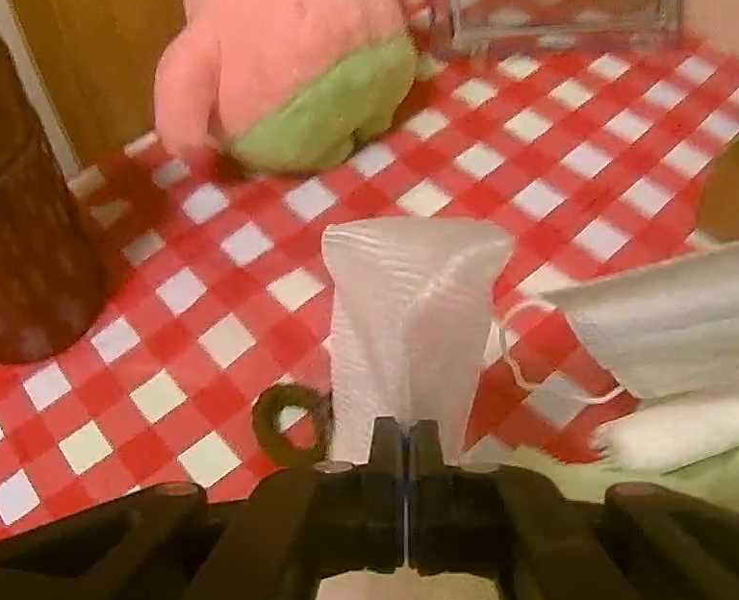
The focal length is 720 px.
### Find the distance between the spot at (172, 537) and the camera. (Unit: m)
0.083 m.

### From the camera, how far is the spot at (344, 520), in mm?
102 mm.

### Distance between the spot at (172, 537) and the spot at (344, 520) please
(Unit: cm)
2.8 cm.

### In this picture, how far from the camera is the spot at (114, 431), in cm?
39.7 cm.

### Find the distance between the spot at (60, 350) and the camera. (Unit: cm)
43.2 cm.

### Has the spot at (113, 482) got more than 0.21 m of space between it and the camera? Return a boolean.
True

